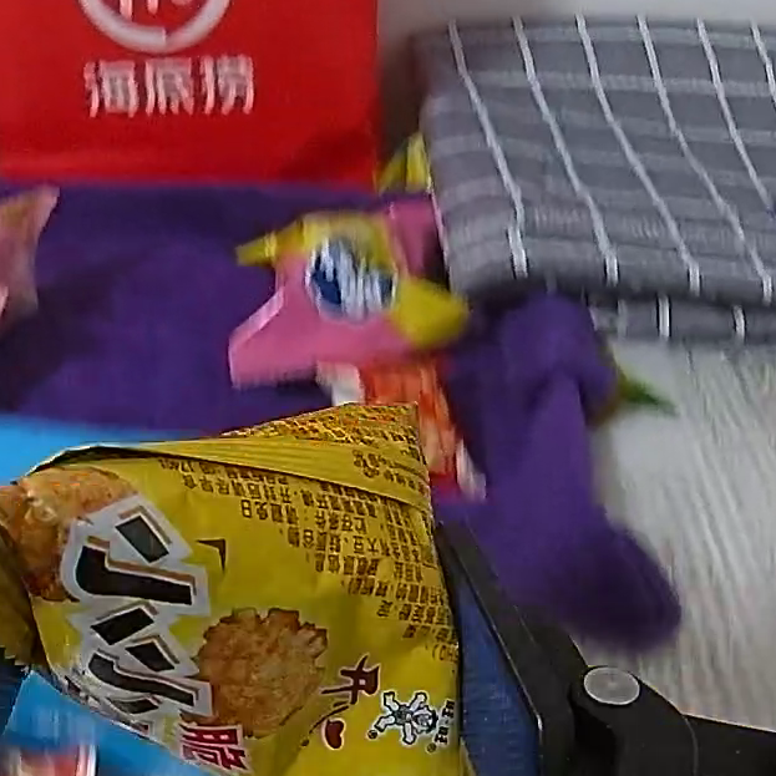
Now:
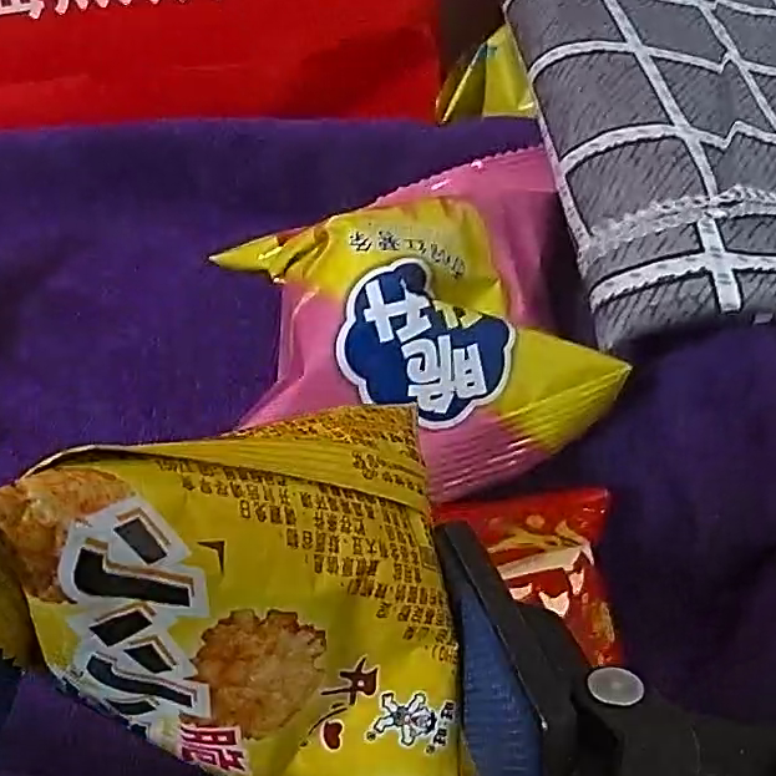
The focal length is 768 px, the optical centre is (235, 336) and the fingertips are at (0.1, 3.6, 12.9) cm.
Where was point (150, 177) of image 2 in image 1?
[194, 217]
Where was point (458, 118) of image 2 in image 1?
[389, 189]
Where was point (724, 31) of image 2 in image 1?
[559, 130]
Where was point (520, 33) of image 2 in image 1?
[426, 135]
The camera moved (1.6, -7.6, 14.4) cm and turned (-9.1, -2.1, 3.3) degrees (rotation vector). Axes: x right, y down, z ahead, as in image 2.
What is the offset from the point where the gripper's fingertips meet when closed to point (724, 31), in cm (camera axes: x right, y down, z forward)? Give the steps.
Match in image 1: (559, 130)
Lens distortion: too large to triangulate
Depth by eye ~ 20.3 cm
Right of the camera ~ 16.3 cm
Down from the camera ~ -10.1 cm
From the fingertips = (right, down, depth) - fingertips = (16.3, -10.1, 20.3) - (0.1, 3.6, 12.9) = (16.2, -13.7, 7.4) cm
Between the fingers? no
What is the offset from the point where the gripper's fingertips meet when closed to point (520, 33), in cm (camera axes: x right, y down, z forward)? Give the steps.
Match in image 1: (426, 135)
Lens distortion: too large to triangulate
Depth by eye ~ 21.8 cm
Right of the camera ~ 9.0 cm
Down from the camera ~ -9.6 cm
From the fingertips = (right, down, depth) - fingertips = (9.0, -9.6, 21.8) - (0.1, 3.6, 12.9) = (8.9, -13.2, 8.9) cm
Between the fingers? no
